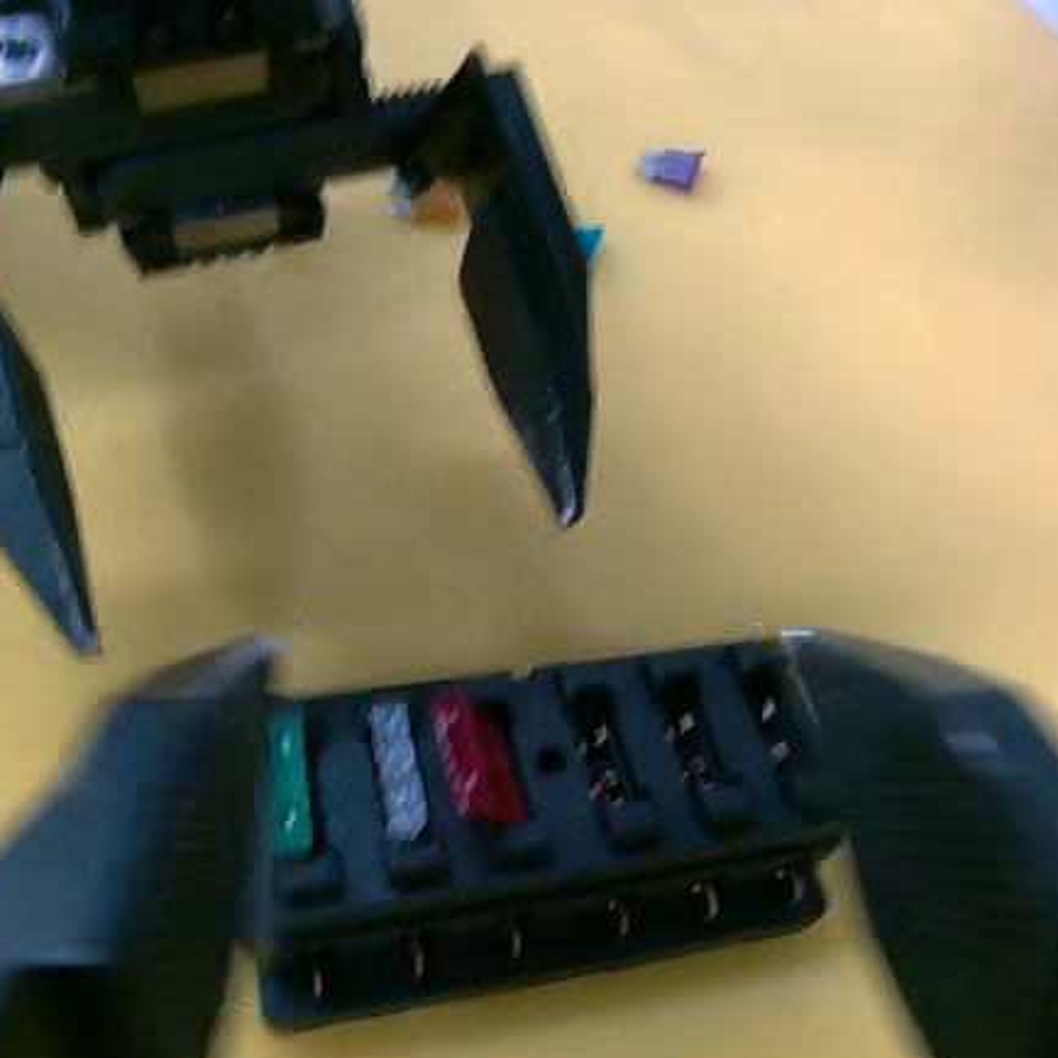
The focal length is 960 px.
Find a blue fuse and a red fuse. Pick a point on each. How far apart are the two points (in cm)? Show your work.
Blue fuse: pixel (387, 719), depth ≈ 14.5 cm
Red fuse: pixel (475, 751), depth ≈ 14.1 cm
Gap in the image plane ≈ 1.4 cm
Depth gap = 14.5 − 14.1 = 0.4 cm
Distance = √(gap in the image plane² + depth gap²) = √(1.4² + 0.4²) = 1.5 cm
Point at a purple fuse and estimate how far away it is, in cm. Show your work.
Position in the image: (670, 169)
Edges: (638, 167), (699, 172)
Apparent size = √((699 − 638)² + (172 − 167)²) = 61 px
True size ≈ 1.9 cm
Depth = focal length × true size / apparent size = 960 × 1.9 / 61 = 29.9 cm
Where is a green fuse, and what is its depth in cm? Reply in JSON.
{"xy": [289, 739], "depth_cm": 14.1}
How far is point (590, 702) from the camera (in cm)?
15.5
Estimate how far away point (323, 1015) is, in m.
0.137
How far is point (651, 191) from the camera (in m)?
0.287
